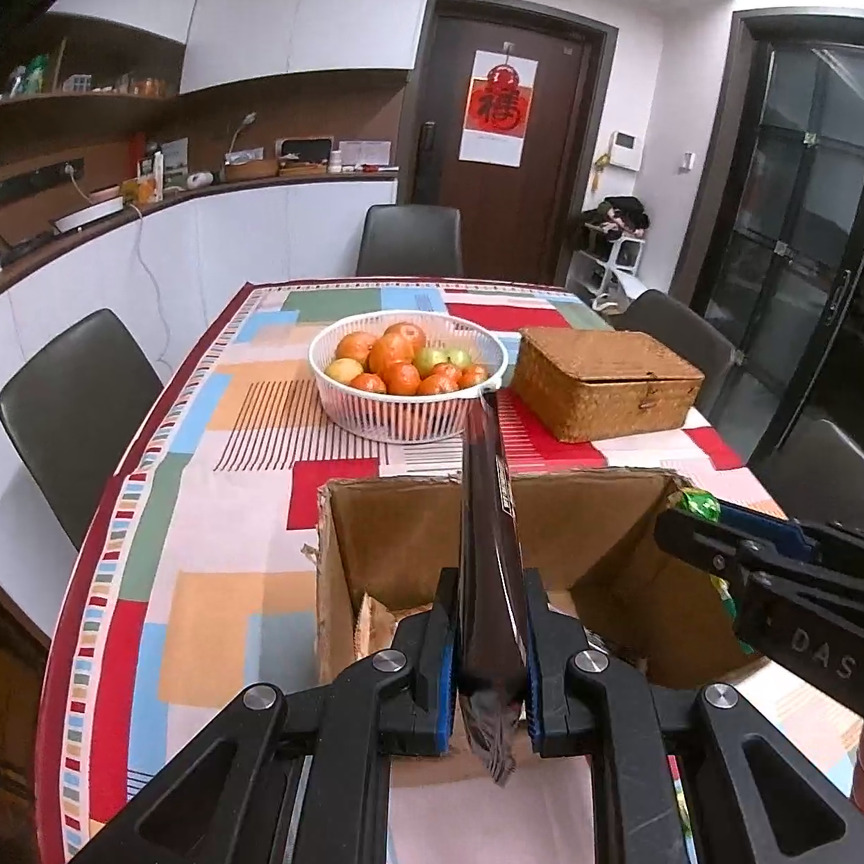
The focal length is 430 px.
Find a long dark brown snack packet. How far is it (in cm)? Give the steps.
Location: (487, 556)
Opposite edges: (460, 588), (524, 588)
Size in the image = 524 - 460 = 64 px
Physical size: about 1.4 cm
Depth = focal length * physical size / size in the image = 430 * 1.4 / 64 = 9.4 cm
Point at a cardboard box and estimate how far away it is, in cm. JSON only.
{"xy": [383, 549], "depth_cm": 26.2}
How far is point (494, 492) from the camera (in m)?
0.11
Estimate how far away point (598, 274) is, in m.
2.00
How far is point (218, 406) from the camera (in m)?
0.50
